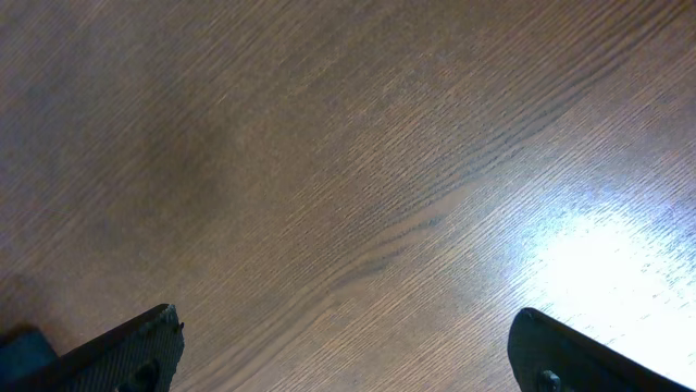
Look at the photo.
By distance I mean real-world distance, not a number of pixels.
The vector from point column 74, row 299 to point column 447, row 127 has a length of 31 centimetres.
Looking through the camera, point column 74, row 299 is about 27 centimetres away.
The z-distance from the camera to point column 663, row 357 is 26 centimetres.
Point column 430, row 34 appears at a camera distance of 25 centimetres.
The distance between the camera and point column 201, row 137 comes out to 26 centimetres.
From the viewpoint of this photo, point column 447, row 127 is 25 centimetres away.
